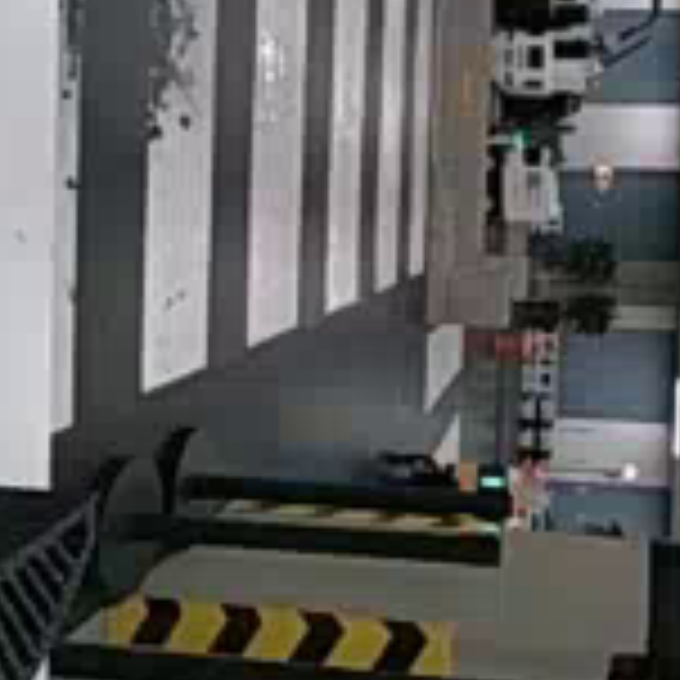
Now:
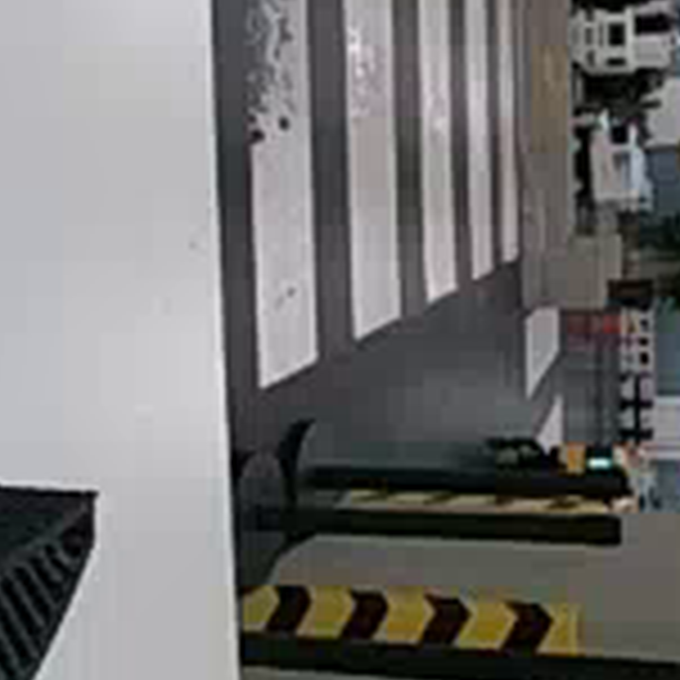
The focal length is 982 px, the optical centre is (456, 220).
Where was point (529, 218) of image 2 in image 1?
[437, 234]
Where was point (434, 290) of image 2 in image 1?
[334, 301]
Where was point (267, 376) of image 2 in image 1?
[150, 380]
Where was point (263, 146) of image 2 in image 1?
[161, 144]
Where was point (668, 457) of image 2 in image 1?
[564, 478]
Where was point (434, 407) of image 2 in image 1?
[328, 419]
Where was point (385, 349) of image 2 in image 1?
[278, 358]
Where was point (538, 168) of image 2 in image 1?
[448, 185]
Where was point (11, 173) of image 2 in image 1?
out of view
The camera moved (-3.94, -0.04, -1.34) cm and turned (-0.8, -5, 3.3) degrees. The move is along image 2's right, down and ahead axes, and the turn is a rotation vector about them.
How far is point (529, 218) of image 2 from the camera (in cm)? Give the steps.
In image 1: (437, 234)
Lens distortion: small
Without the rotation = (437, 234) rotated by (0.8, 5, -3.3) degrees = (523, 219)
Parallax in x = 523 - 529 = -6 px, too small to triangulate
Depth ≈ 671.2 cm
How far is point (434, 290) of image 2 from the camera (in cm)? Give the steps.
In image 1: (334, 301)
Lens distortion: small
Without the rotation = (334, 301) rotated by (0.8, 5, -3.3) degrees = (425, 291)
Parallax in x = 425 - 434 = -9 px, too small to triangulate
Depth ≈ 419.0 cm
